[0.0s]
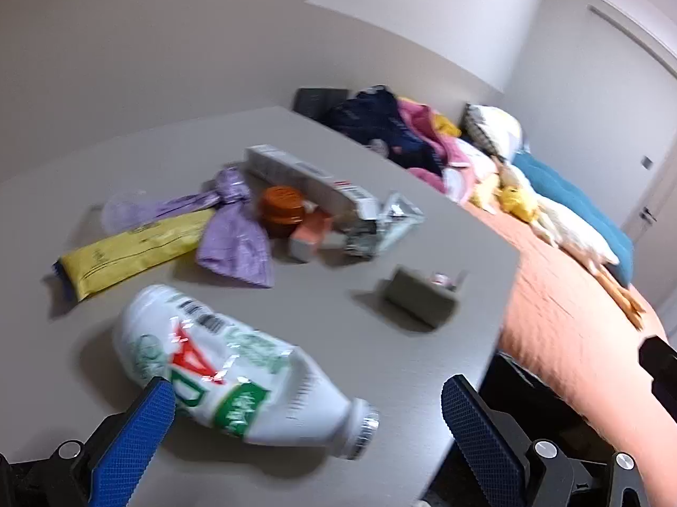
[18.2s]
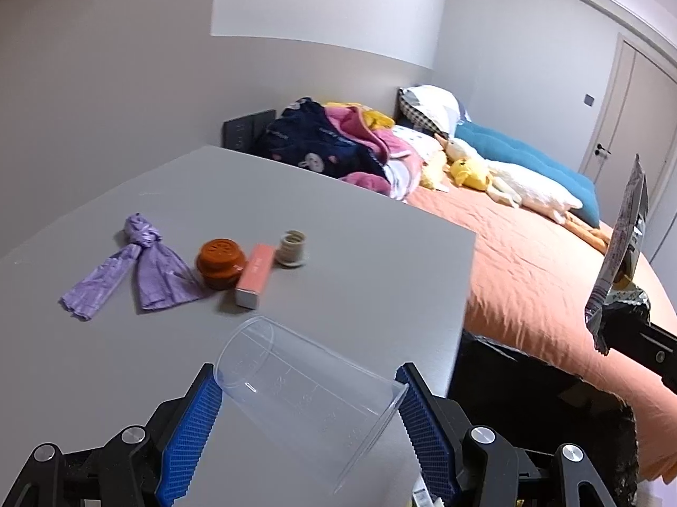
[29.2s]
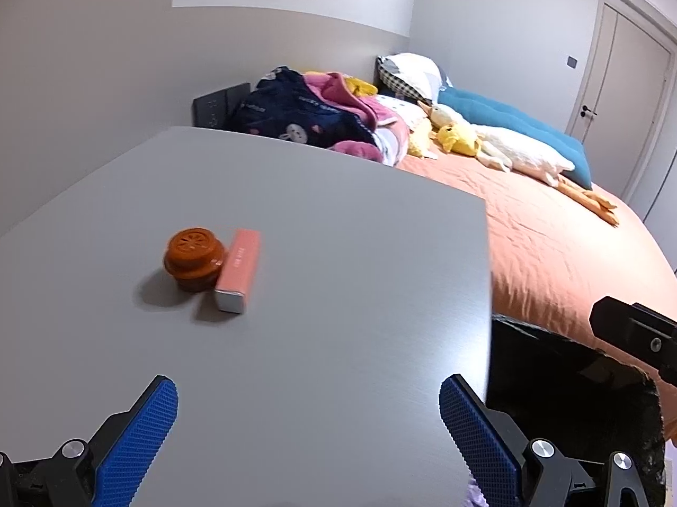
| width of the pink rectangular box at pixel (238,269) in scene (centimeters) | 2.3 |
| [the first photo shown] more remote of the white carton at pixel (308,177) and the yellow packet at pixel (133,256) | white carton |
